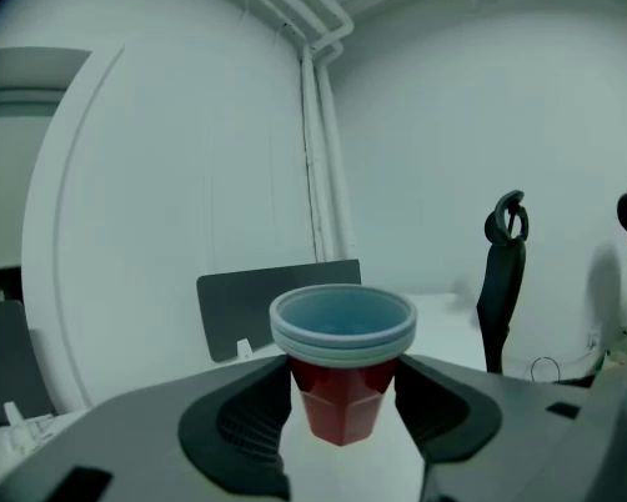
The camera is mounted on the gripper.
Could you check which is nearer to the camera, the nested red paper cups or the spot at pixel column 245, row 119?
nested red paper cups

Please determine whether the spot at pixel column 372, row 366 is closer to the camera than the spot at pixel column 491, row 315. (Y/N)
Y

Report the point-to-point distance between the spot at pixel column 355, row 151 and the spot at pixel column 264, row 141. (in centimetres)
65.3

